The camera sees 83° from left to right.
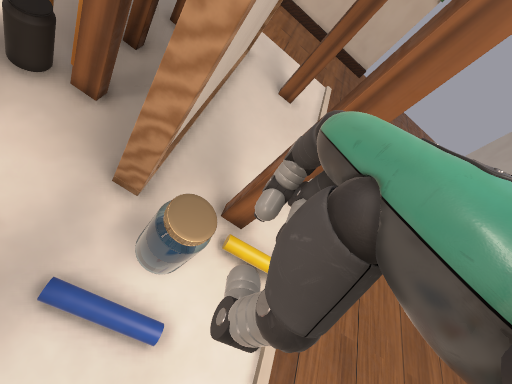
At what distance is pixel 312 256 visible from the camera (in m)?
0.099

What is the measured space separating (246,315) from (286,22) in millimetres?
3989

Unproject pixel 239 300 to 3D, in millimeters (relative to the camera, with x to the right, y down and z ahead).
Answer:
(-9, 56, 151)

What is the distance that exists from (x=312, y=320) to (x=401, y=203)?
5.6 centimetres

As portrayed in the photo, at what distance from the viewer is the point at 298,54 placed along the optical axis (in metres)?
3.267

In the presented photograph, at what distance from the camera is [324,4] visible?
140.73 inches

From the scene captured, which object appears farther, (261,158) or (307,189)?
(261,158)

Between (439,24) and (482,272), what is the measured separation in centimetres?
35.8

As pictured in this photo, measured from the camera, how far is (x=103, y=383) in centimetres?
42.1

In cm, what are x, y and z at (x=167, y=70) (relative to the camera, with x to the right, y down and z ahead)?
(-11.0, -15.2, 36.3)

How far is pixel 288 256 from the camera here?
0.106 meters

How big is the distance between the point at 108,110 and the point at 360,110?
0.527m

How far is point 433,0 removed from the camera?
128.59 inches

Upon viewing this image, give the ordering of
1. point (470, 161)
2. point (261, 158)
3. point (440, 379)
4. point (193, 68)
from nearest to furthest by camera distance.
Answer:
point (470, 161) → point (193, 68) → point (261, 158) → point (440, 379)

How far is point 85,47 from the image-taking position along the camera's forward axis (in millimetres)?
544

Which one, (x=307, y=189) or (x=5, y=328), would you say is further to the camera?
(x=5, y=328)

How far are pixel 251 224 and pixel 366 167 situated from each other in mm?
620

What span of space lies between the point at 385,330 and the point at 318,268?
2234 millimetres

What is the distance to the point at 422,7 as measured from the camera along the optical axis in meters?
3.336

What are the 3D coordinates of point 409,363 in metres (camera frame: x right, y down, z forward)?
(1.020, 1.140, 1.937)

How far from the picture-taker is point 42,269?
1.453 feet

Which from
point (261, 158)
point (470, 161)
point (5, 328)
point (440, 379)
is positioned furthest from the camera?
point (440, 379)
